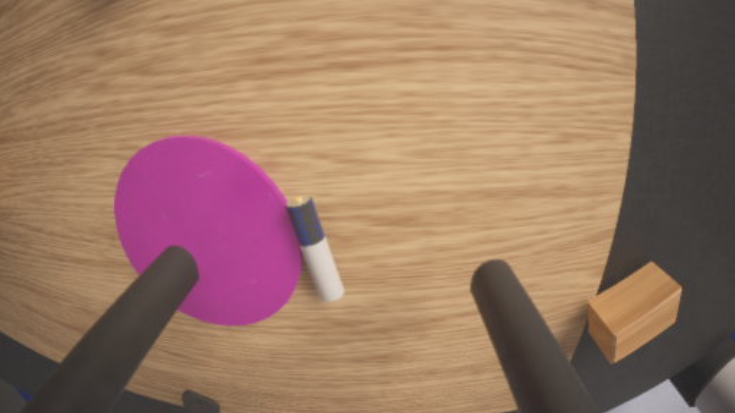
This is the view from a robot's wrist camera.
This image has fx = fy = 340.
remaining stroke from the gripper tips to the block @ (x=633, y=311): 0.4 in
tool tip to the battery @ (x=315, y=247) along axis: 0.9 in
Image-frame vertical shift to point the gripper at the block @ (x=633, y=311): down
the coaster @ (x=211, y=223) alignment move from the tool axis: left: 2.1 in / up: 0.1 in
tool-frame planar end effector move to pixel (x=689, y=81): right: 6.8 in / up: 2.7 in
